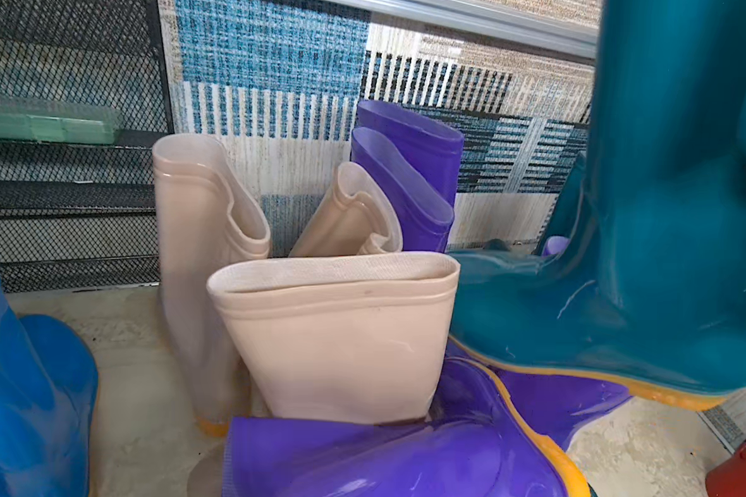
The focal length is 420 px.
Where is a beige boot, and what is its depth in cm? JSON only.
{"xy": [338, 326], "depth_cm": 30.5}
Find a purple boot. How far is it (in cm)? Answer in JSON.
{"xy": [385, 495], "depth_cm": 25.1}
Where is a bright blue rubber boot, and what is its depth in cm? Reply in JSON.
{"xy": [1, 376], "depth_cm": 24.4}
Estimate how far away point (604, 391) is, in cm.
42.8
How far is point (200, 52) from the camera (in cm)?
47.2
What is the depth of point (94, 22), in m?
0.40
